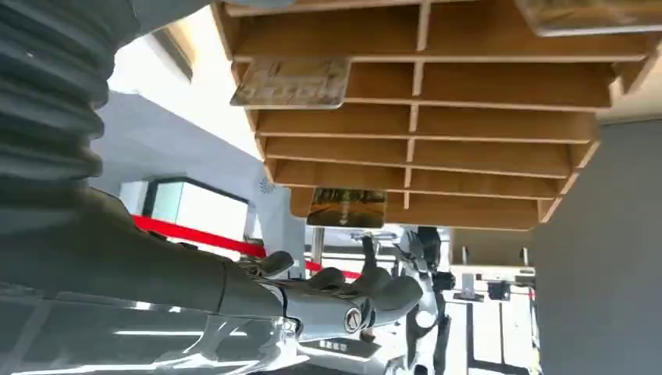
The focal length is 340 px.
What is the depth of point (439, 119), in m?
0.211
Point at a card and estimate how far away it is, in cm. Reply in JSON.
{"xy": [348, 206], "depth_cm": 25.0}
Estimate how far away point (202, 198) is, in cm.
353.5
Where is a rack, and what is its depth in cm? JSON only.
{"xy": [484, 117], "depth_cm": 20.8}
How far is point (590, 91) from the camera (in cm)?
17.9
